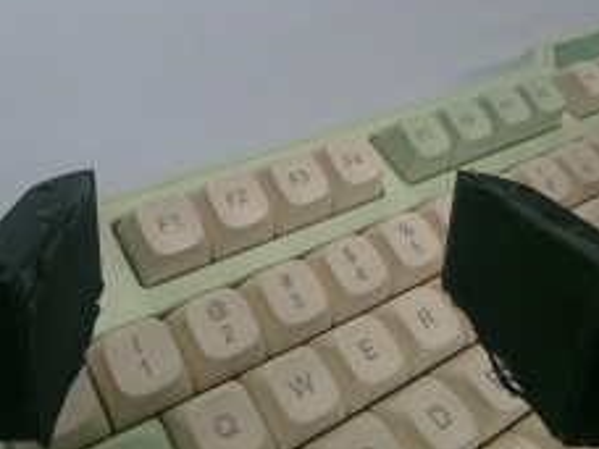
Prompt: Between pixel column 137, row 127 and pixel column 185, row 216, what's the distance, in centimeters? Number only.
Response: 8.1

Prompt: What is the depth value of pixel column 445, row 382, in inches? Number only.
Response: 5.4

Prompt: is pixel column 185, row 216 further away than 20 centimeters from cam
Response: no

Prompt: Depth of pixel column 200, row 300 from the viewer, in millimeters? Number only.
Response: 122

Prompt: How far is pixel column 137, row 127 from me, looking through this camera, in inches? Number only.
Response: 7.8

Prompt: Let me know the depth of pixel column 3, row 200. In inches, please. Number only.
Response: 6.5

